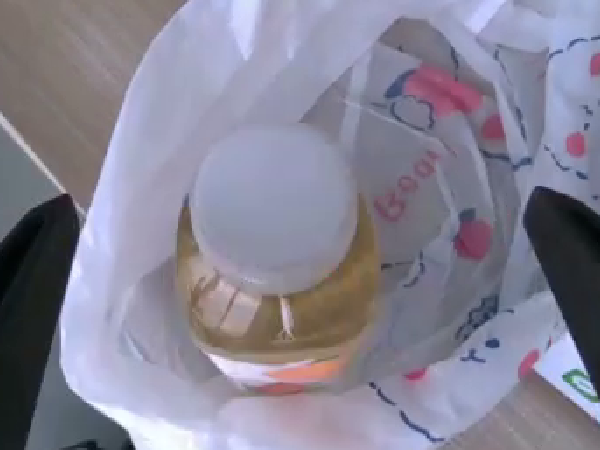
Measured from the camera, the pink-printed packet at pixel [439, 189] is 32 centimeters away.
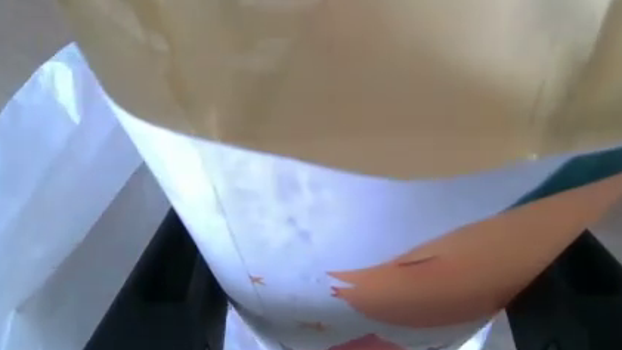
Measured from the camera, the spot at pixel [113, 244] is 34 centimeters away.
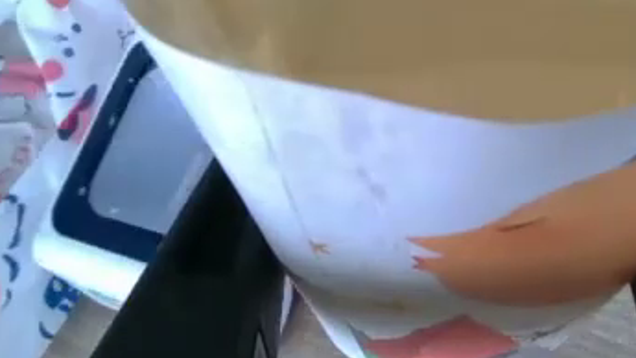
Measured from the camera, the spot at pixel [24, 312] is 26 centimeters away.
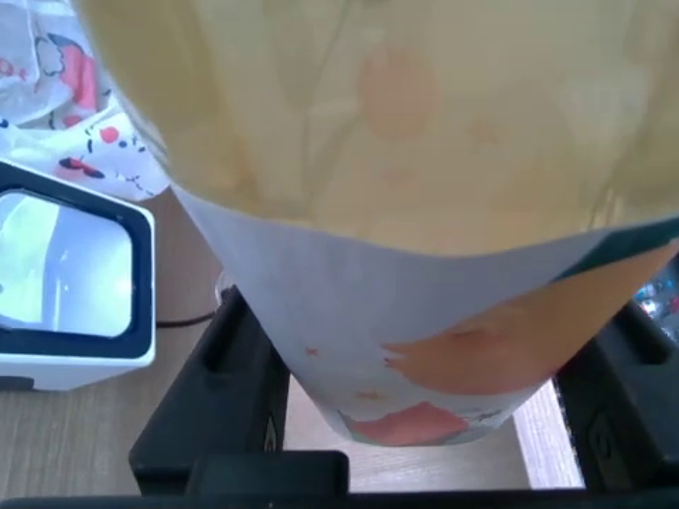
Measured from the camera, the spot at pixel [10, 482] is 24 centimeters away.
